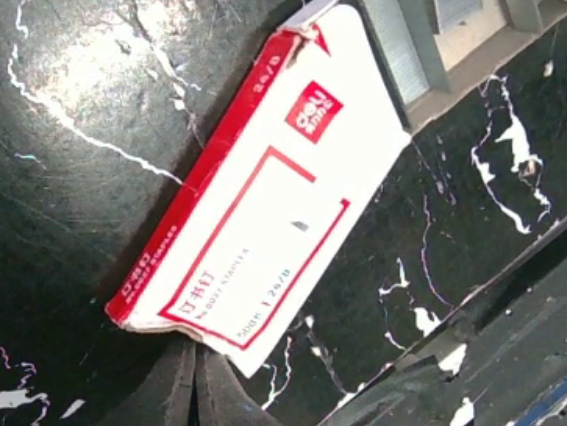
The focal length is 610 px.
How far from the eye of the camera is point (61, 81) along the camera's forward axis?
11.1 cm

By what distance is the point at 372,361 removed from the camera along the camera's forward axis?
0.606 ft

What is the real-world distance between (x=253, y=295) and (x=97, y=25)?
6.5 cm

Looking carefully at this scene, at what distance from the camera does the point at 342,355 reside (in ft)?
0.58

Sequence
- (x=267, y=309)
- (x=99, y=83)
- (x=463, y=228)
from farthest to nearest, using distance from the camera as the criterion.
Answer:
(x=463, y=228), (x=267, y=309), (x=99, y=83)

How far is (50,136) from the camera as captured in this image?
0.11 m

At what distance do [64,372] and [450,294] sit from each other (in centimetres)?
11.8

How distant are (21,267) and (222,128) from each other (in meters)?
0.05

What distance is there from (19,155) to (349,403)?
0.414 feet

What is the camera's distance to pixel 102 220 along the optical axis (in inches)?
4.87

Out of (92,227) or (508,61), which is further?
(508,61)

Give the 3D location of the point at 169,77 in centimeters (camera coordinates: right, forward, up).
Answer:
(-2.3, 12.2, 2.7)

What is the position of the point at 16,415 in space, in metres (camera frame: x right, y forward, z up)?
(-0.060, 0.127, -0.045)

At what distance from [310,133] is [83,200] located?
0.161 feet

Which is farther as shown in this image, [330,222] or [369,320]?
[369,320]

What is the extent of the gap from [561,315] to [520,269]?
0.04 m

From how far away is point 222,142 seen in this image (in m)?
0.13

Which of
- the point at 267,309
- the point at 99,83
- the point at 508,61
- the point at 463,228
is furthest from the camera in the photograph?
the point at 463,228

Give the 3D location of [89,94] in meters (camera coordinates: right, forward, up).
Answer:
(-0.036, 0.114, 0.022)

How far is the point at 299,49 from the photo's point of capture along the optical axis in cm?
12.8

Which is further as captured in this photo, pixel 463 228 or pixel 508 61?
pixel 463 228

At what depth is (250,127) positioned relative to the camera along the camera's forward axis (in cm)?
12.6

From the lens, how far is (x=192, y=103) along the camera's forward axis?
12.6 centimetres
